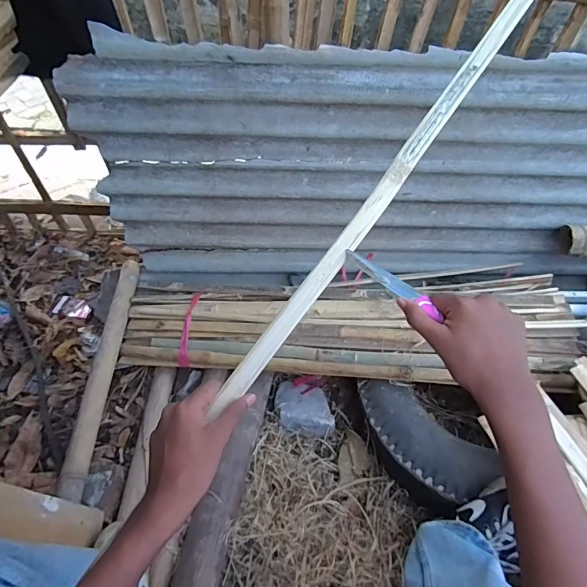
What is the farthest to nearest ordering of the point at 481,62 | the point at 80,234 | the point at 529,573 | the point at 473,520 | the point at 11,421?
the point at 80,234 > the point at 11,421 > the point at 473,520 > the point at 481,62 > the point at 529,573

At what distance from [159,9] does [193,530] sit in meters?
1.050

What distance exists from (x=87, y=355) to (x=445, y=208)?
96.9cm

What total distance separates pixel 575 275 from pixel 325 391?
71.0 cm

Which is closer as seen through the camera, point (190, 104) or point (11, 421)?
point (190, 104)

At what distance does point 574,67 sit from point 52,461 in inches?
51.04

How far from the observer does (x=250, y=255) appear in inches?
42.21

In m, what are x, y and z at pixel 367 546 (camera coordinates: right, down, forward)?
(0.137, 0.459, 0.819)

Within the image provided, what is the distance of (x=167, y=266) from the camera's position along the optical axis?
108.2cm

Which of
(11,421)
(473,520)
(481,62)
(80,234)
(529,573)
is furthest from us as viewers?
(80,234)

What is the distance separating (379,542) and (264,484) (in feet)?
0.792

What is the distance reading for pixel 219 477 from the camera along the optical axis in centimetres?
84.3

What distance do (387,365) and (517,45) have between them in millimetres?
786

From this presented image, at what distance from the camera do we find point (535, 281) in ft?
3.009

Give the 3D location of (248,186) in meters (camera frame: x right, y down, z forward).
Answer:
(-0.103, -0.249, 0.924)

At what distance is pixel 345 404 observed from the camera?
40.34 inches

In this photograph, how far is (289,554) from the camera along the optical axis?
805 millimetres

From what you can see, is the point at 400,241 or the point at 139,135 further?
the point at 400,241

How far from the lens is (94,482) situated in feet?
2.784

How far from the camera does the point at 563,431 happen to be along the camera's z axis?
68.2 centimetres

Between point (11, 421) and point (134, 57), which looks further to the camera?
point (11, 421)

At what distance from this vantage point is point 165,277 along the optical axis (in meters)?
1.089

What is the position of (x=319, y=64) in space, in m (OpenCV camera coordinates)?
(0.050, -0.439, 0.738)
